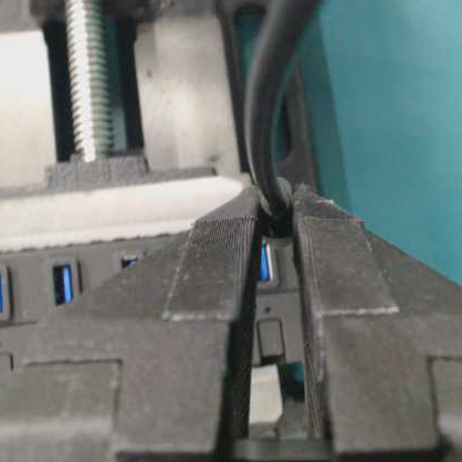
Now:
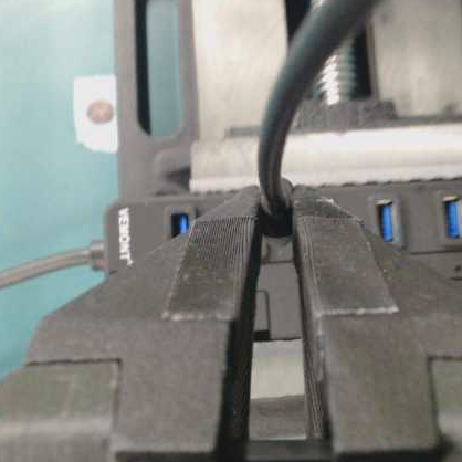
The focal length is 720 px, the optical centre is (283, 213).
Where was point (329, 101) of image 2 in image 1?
[86, 158]
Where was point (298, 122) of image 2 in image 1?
[50, 181]
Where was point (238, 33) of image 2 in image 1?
[1, 93]
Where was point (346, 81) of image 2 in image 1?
[101, 139]
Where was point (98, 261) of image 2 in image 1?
out of view
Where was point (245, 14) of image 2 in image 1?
[9, 74]
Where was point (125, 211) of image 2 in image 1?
out of view
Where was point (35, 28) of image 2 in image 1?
out of view
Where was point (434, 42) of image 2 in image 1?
[199, 95]
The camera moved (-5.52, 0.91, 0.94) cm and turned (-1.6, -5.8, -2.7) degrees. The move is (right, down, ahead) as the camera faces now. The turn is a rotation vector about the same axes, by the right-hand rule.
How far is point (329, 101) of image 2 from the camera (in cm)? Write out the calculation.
In image 1: (86, 158)
Lens distortion: small
With the camera's turn undone = (86, 158) rotated by (1.6, 5.8, 2.7) degrees = (165, 132)
Disparity in x = 165 - 329 = -164 px
Pixels from centre = 165 - 283 = -118 px
Depth = (focal length * move right - pixels from centre * move ahead) / disparity = (720 * (-5.52) - (-118) * 0.94) / (-164) = (-3974.4 - (-110.92)) / (-164) = -3863.48 / (-164) = 23.6 cm
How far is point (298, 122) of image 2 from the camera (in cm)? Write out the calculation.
In image 1: (50, 181)
Lens distortion: small
With the camera's turn undone = (50, 181) rotated by (1.6, 5.8, 2.7) degrees = (130, 153)
Disparity in x = 130 - 298 = -168 px
Pixels from centre = 130 - 283 = -153 px
Depth = (focal length * move right - pixels from centre * move ahead) / disparity = (720 * (-5.52) - (-153) * 0.94) / (-168) = (-3974.4 - (-143.82)) / (-168) = -3830.58 / (-168) = 22.8 cm
